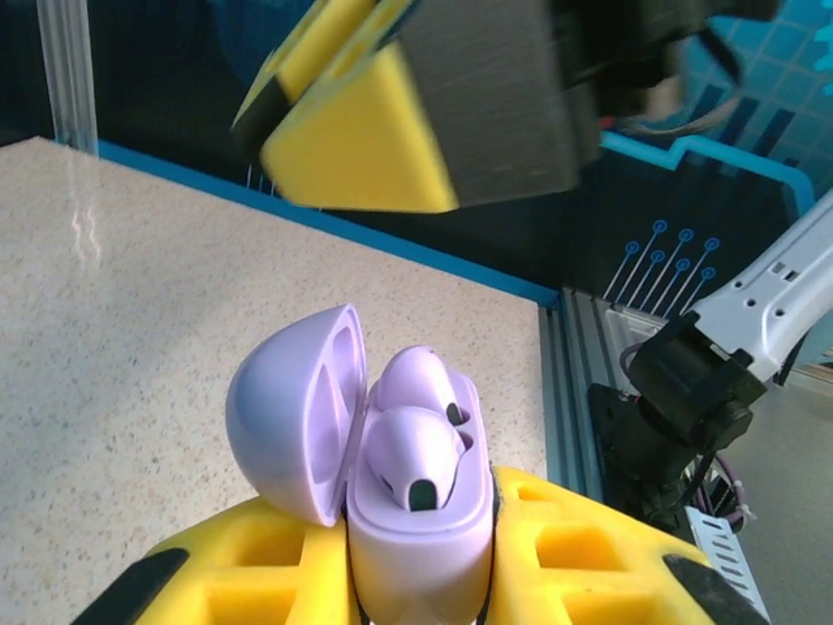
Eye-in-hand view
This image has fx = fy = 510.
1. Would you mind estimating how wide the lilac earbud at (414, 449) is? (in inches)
About 0.5 in across.
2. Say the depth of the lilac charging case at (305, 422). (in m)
That's 0.061 m.
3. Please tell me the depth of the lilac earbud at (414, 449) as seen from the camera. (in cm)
Close to 6.5 cm.
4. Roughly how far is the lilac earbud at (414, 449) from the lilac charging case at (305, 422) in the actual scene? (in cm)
That's roughly 1.4 cm.
